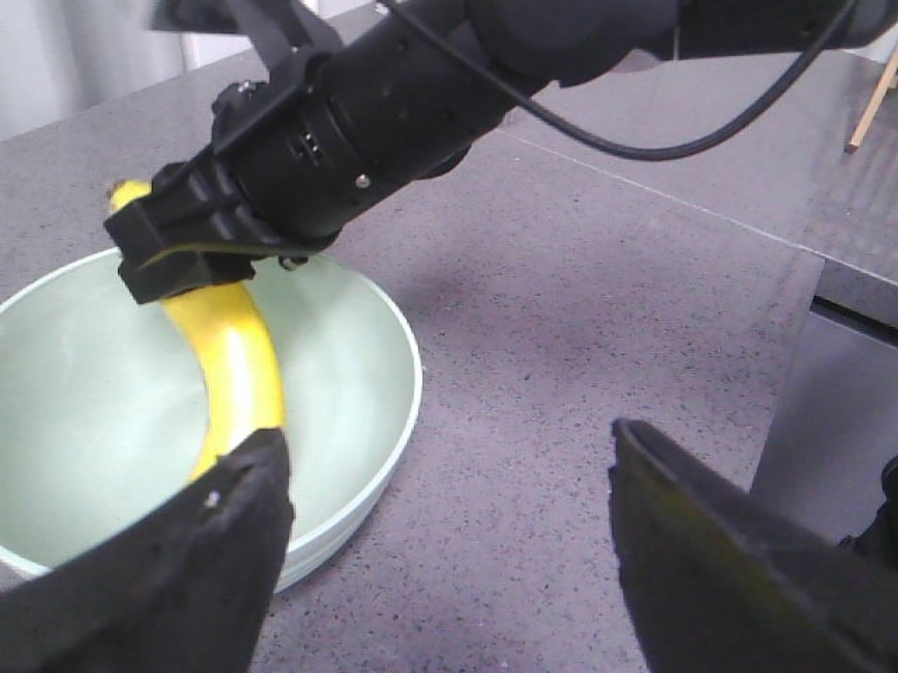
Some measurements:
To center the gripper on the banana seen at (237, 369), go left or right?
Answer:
left
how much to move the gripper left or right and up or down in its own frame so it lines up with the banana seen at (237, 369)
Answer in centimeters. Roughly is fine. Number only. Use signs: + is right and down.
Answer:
(-10, 7)
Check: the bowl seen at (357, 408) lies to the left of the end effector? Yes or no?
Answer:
yes
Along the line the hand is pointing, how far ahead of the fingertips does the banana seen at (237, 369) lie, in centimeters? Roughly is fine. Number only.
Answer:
21
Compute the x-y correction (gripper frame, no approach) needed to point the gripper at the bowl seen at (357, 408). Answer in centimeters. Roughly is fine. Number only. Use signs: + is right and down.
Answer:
(-5, 11)
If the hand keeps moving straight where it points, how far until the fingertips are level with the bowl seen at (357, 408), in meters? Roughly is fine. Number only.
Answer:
0.23
